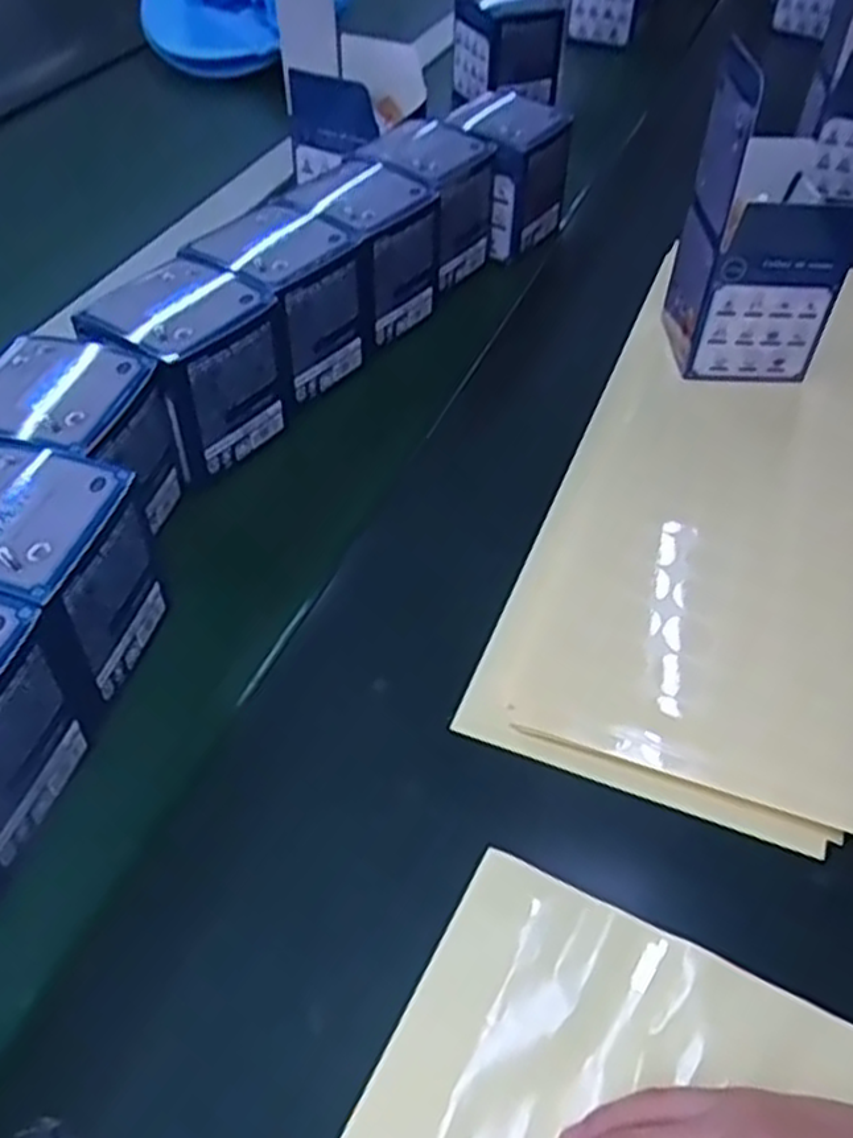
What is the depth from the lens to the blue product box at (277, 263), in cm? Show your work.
Opposite edges: (244, 215), (359, 368)
Real size parallel to the image plane ~ 12.1 cm
Size in the image = sqrt((359 - 244)**2 + (368 - 215)**2) = 191 px
Focal length ~ 910 px
Depth = focal length * real size / size in the image = 910 * 12.1 / 191 = 57.6 cm
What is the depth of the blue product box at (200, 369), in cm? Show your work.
Opposite edges: (141, 275), (267, 443)
Real size parallel to the image plane ~ 12.1 cm
Size in the image = sqrt((267 - 141)**2 + (443 - 275)**2) = 210 px
Depth = focal length * real size / size in the image = 910 * 12.1 / 210 = 52.4 cm
